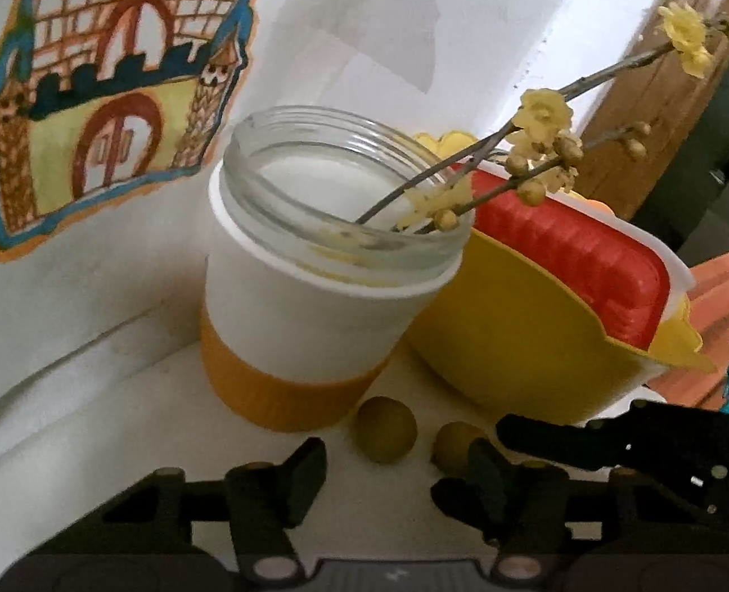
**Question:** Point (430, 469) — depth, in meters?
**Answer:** 0.176

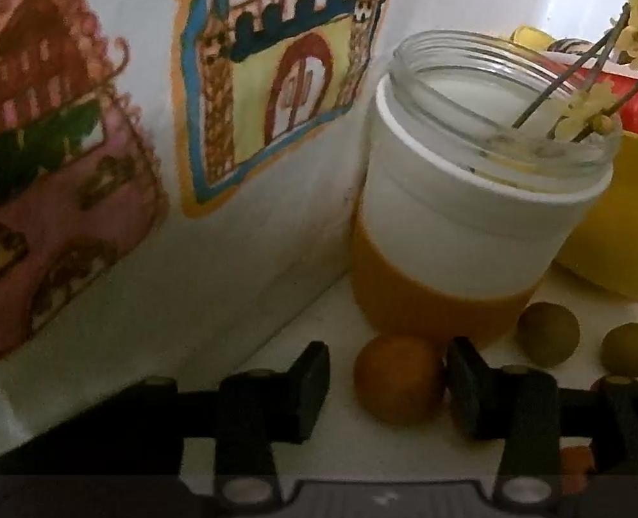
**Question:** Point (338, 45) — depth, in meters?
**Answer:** 0.121

